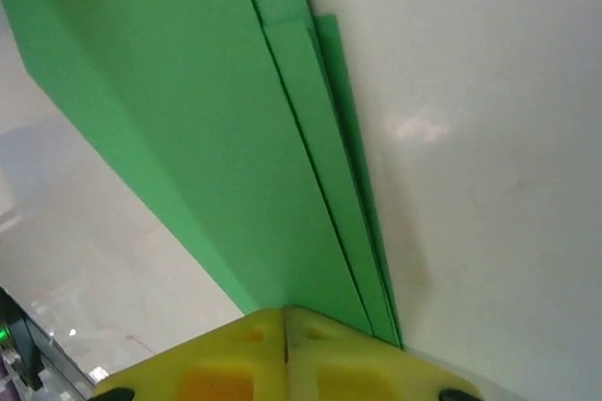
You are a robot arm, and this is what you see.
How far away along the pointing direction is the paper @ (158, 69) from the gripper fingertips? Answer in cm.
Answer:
Something like 1.8 centimeters.
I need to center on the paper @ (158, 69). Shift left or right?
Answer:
From what I can see, left.
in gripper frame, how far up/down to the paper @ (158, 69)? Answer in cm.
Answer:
Shift 4.6 centimeters up.
